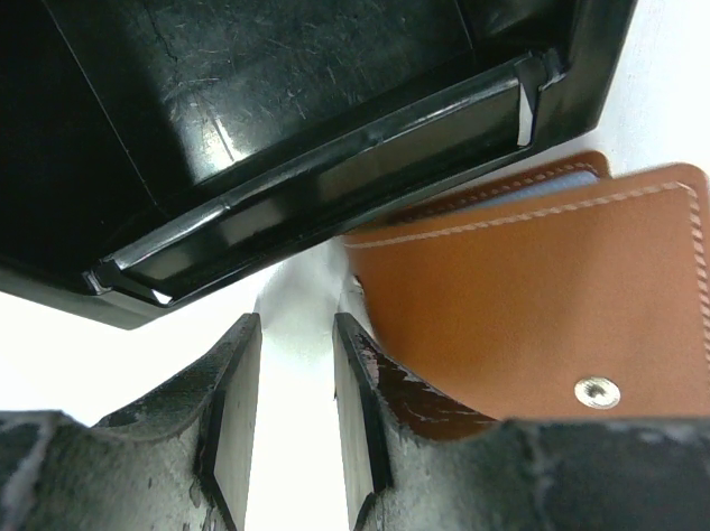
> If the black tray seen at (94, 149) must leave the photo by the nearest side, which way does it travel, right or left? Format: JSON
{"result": "left"}
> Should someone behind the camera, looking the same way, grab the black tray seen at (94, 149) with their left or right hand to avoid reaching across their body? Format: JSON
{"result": "left"}
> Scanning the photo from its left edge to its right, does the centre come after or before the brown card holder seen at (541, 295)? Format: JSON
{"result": "before"}
